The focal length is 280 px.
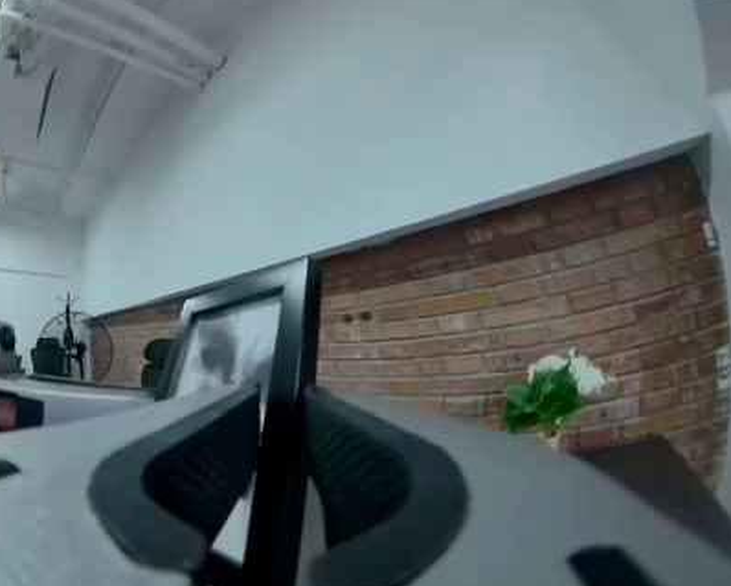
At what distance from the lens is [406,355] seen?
0.891m

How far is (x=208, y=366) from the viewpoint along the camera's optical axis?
13.0cm

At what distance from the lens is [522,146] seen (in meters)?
0.613

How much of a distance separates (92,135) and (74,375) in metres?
2.812

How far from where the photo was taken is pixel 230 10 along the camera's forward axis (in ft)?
3.438

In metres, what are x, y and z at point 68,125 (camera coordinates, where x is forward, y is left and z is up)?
(1.270, 2.568, 1.470)

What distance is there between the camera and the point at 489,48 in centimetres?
61.7

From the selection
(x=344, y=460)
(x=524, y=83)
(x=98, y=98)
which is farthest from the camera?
(x=98, y=98)

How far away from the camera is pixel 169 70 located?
1.069m

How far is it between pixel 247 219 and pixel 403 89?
76.2 centimetres

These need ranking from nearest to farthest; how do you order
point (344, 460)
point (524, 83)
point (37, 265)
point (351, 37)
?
point (344, 460), point (524, 83), point (351, 37), point (37, 265)

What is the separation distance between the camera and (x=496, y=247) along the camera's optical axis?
2.553 ft

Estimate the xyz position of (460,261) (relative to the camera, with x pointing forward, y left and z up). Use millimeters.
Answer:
(823, -278, 86)

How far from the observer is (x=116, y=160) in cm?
190.7

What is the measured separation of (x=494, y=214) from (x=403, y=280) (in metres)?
0.334

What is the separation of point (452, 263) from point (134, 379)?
8.445 feet

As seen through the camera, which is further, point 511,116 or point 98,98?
point 98,98

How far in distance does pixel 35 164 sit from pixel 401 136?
11.924 ft

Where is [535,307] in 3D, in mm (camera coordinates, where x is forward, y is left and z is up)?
(735, -456, -47)

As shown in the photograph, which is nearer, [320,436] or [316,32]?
[320,436]

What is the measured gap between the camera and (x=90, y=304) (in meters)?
2.260

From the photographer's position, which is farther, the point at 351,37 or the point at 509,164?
the point at 351,37

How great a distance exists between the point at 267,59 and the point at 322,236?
1.007 meters
